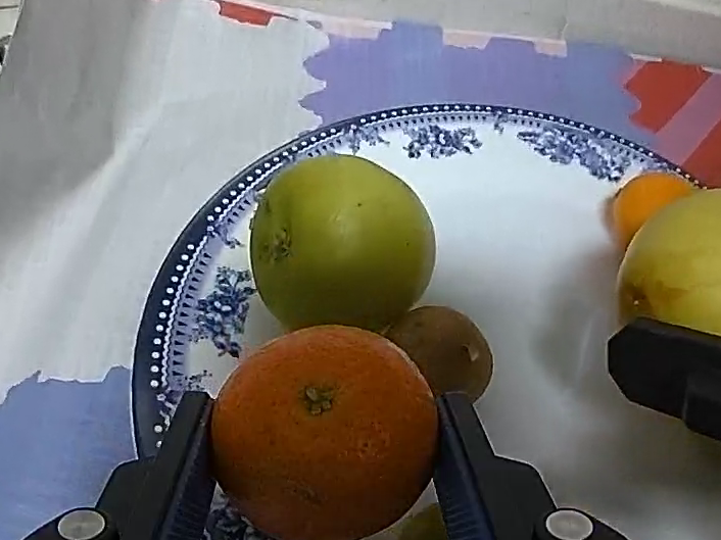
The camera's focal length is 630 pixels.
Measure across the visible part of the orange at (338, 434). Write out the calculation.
Real size ≈ 3.8 cm
Edges: (210, 434), (436, 434)
Size in pixels = 436 - 210 = 226 px
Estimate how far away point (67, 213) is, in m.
0.225
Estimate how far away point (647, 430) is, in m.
0.155
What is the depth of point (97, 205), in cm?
23.2
